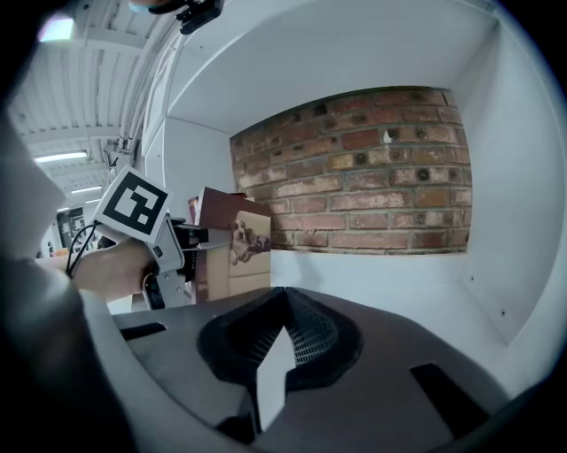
**What is the distance between the spot at (308, 263) and the spot at (260, 261), measured point to point, in centimeters?**
~18.2 centimeters

**From this vantage point, how far off is the spot at (377, 131), in centimeters?**
~28.2 centimeters

**Let me know how far beyond the spot at (193, 213) the spot at (306, 141) sits along the viewing direction. Measure in centimeters.**
~8.7 centimeters

**Along the viewing direction, how far away is the spot at (308, 263), in centimeters?**
~40.6 centimeters

